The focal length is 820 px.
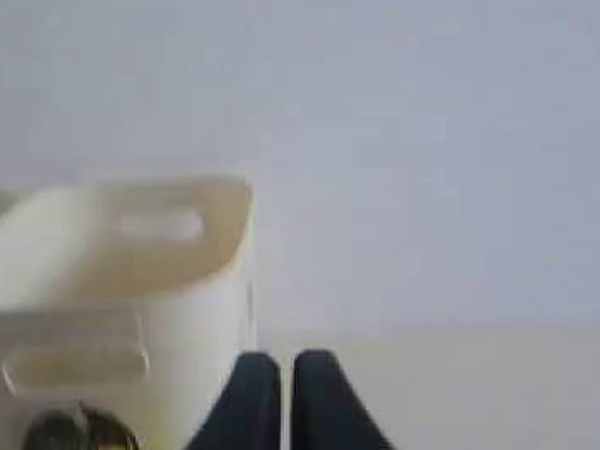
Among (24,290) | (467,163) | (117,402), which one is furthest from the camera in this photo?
(467,163)

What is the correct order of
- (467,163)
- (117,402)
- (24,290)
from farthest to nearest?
1. (467,163)
2. (24,290)
3. (117,402)

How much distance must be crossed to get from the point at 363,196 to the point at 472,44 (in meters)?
0.148

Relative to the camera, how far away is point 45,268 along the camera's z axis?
2.108 feet

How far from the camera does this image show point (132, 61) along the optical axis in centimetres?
64.4

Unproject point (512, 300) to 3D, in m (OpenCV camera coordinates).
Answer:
(0.179, 0.063, 0.702)

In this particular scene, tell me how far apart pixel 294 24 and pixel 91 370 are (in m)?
0.308

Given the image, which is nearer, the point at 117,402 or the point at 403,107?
the point at 117,402

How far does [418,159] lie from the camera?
2.175ft

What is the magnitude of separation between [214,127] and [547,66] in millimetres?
265

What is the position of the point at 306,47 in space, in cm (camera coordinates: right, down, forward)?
(0.5, -13.8, 63.5)

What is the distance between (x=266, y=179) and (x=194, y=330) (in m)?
0.236

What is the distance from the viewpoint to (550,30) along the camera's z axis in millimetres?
624

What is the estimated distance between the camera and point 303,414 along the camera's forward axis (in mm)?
98

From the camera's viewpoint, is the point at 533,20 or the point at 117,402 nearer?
the point at 117,402

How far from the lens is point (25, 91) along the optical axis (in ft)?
2.153

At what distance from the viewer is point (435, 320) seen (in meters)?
0.712

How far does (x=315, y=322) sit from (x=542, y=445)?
0.234 meters

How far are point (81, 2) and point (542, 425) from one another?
1.494 ft

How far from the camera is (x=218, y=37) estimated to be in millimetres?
635

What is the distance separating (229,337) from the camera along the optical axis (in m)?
0.492

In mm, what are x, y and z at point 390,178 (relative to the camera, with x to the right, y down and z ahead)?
(74, -38, 669)

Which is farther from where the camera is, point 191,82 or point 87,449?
point 191,82
